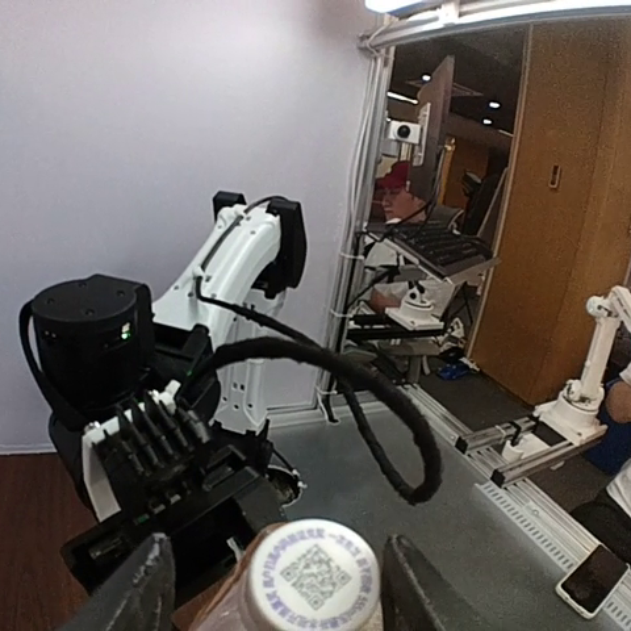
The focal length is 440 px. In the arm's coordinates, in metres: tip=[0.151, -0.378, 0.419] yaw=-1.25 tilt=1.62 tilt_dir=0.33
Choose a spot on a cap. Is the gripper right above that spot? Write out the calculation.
Cap: pixel (312, 577)
Where the gripper would land: (278, 558)
Error right in the picture ≈ 0.007 m
Error up in the picture ≈ -0.012 m
Picture right, in the arm's axes = (cos(yaw), sin(yaw)) = (cos(-1.25), sin(-1.25)) = (0.315, -0.949)
Picture up, in the arm's axes = (-sin(yaw), cos(yaw)) = (0.949, 0.315)
Move = error right × picture right + error up × picture up = 0.007 × (0.315, -0.949) + (-0.012) × (0.949, 0.315) = (-0.009, -0.010) m
New position = tip + move = (0.151, -0.378) + (-0.009, -0.010) = (0.142, -0.388) m
Length of the move = √((-0.009)² + (-0.010)²) = 0.013 m
Lined up (within 0.02 m)? 0.013 < 0.02, so yes
